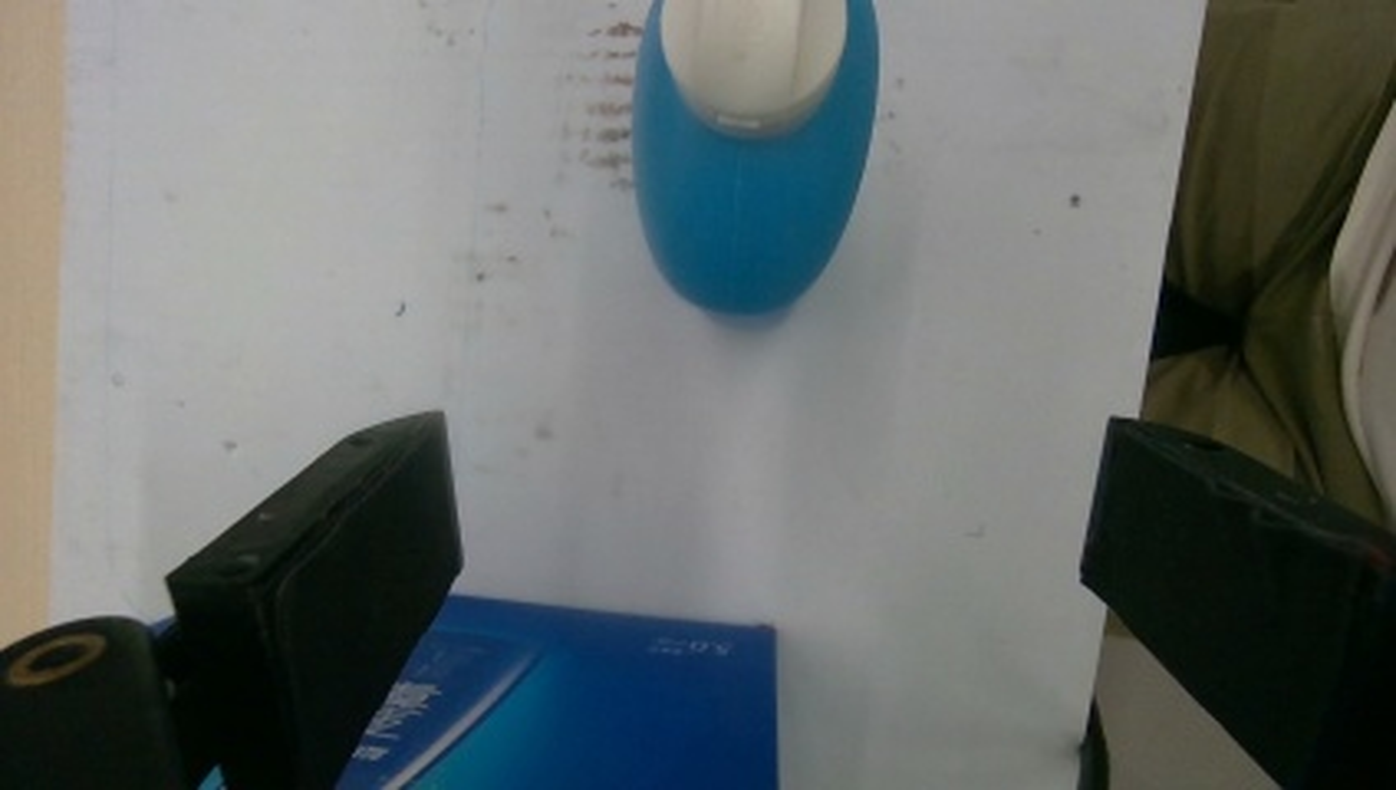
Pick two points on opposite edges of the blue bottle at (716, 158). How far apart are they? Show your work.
Physical size ~ 4.8 cm
Opposite edges: (637, 158), (864, 158)
Size in the image = 864 - 637 = 227 px
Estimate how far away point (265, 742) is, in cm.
6.3
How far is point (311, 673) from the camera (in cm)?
6.6
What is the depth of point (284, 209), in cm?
33.0
